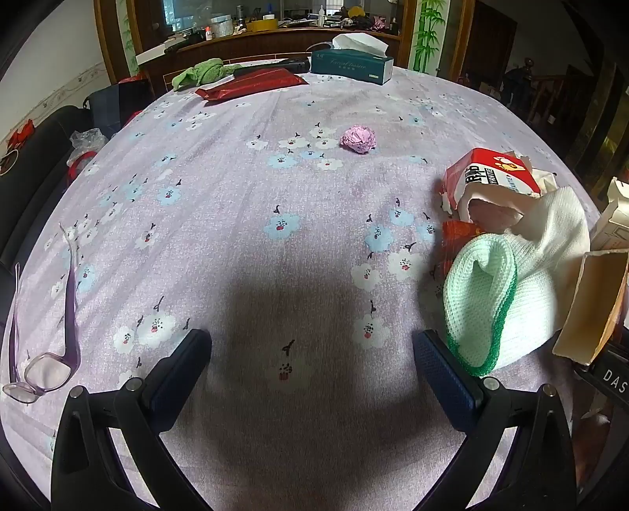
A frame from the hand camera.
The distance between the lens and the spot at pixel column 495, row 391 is 0.055 meters.
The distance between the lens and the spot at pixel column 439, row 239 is 0.148 meters.
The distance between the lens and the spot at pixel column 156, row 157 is 0.209 meters.
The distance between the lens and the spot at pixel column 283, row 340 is 0.113 meters.
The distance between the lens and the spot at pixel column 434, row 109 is 0.290 meters.
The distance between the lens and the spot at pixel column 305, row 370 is 0.105 meters.
